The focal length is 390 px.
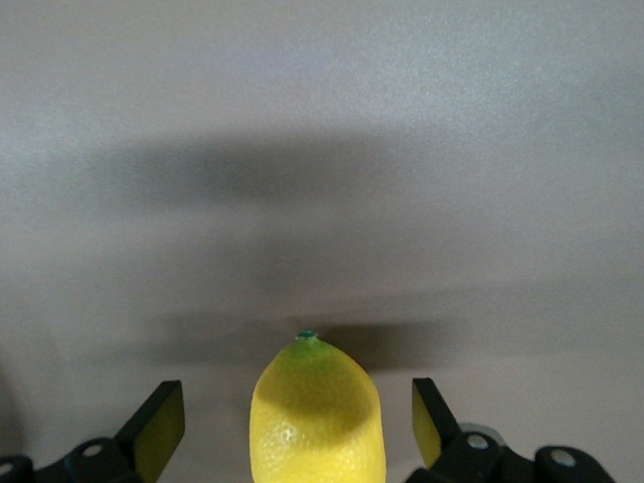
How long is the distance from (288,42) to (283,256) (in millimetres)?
91

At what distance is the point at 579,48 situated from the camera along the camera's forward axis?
0.15 m

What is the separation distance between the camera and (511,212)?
16.9 cm

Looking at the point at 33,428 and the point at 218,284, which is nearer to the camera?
the point at 218,284

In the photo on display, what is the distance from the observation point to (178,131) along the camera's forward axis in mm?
171

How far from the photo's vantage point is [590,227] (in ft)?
0.55

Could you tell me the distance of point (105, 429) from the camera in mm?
218

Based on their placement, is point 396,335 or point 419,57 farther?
point 396,335

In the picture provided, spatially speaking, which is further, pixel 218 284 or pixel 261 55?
pixel 218 284

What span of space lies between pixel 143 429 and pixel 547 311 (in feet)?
0.56

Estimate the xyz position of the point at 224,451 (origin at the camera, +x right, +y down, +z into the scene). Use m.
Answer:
(-0.055, 0.116, 0.215)

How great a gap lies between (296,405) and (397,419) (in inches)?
3.23

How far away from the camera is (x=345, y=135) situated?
0.17 meters

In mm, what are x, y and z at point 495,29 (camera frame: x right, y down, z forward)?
(67, -83, 151)

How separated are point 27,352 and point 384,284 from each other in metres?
0.20

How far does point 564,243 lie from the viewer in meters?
0.17

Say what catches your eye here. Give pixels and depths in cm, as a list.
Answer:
- lemon [317, 419]: 13.9 cm

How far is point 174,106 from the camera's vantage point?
0.17 metres
